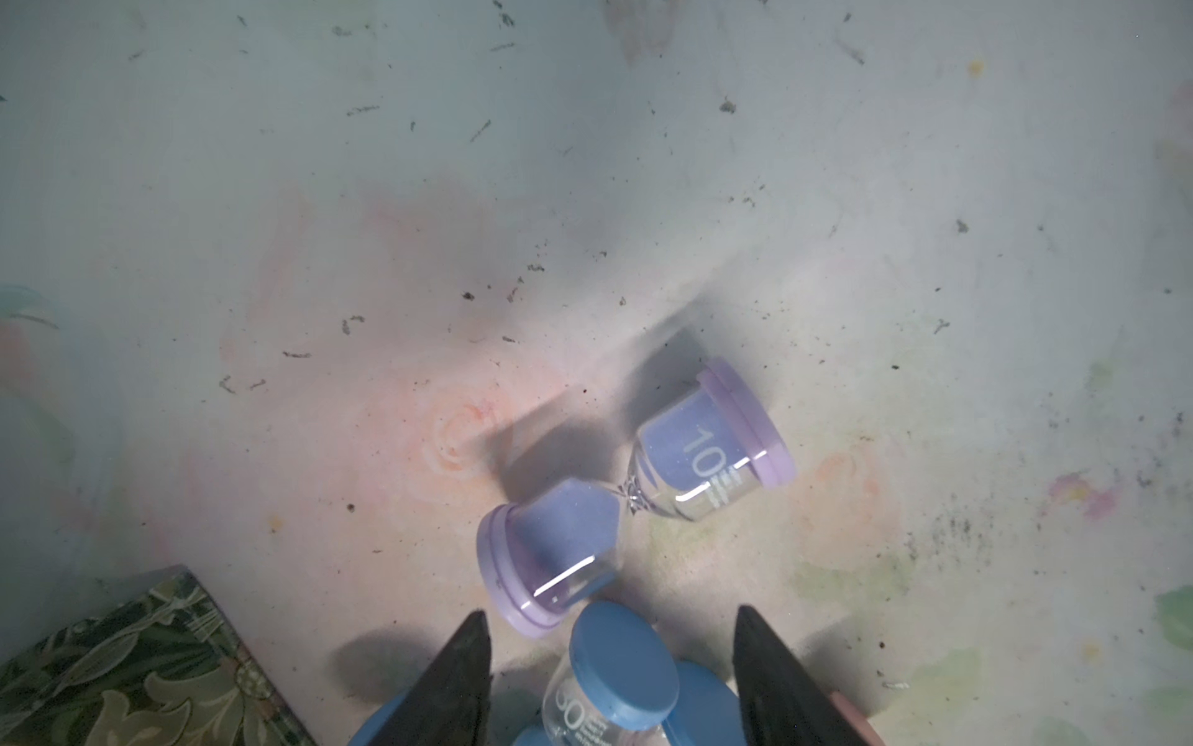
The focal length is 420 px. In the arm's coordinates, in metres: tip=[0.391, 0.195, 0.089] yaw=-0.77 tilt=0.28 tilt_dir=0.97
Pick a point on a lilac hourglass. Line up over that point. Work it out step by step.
Lilac hourglass: pixel (636, 498)
Spot straight below the gripper: (608, 504)
Error right in the picture ≈ 0.010 m
Error up in the picture ≈ 0.000 m
Picture right, in the arm's axes = (cos(yaw), sin(yaw)) = (cos(-0.77), sin(-0.77)) = (0.718, -0.696)
Picture up, in the arm's axes = (-sin(yaw), cos(yaw)) = (0.696, 0.718)
Move = error right * picture right + error up * picture up = 0.010 * (0.718, -0.696) + 0.000 * (0.696, 0.718) = (0.007, -0.007) m
Target = tip + move = (0.391, 0.195) + (0.007, -0.007) = (0.398, 0.188) m
Length of the move = sqrt(0.007^2 + (-0.007)^2) = 0.010 m
Lined up before moving (within 0.02 m)? 0.010 < 0.02, so yes
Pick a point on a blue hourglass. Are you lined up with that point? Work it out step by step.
Blue hourglass: pixel (624, 658)
Spot straight below the gripper: (608, 504)
Error right in the picture ≈ 0.006 m
Error up in the picture ≈ -0.055 m
Picture right, in the arm's axes = (cos(yaw), sin(yaw)) = (cos(-0.77), sin(-0.77)) = (0.718, -0.696)
Picture up, in the arm's axes = (-sin(yaw), cos(yaw)) = (0.696, 0.718)
Move = error right * picture right + error up * picture up = 0.006 * (0.718, -0.696) + (-0.055) * (0.696, 0.718) = (-0.034, -0.044) m
Target = tip + move = (0.391, 0.195) + (-0.034, -0.044) = (0.357, 0.151) m
Length of the move = sqrt((-0.034)^2 + (-0.044)^2) = 0.056 m
Lined up (within 0.02 m)? 0.056 >= 0.02, so no
